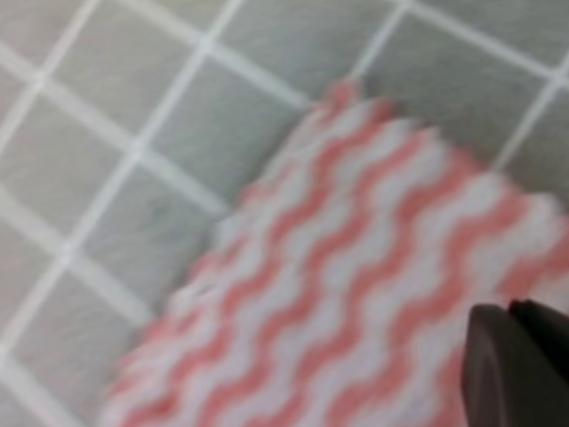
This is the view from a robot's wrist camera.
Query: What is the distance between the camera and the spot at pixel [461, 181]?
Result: About 16.3 cm.
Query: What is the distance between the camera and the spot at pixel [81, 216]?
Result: About 18.9 cm.
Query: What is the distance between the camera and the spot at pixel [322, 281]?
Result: About 16.9 cm.
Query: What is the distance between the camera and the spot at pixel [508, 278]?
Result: About 15.6 cm.
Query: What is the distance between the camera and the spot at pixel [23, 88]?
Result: About 20.4 cm.
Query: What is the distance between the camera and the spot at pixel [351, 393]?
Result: About 16.2 cm.
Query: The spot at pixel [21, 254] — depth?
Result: About 19.3 cm.
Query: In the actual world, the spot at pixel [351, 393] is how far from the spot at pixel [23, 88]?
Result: About 14.7 cm.
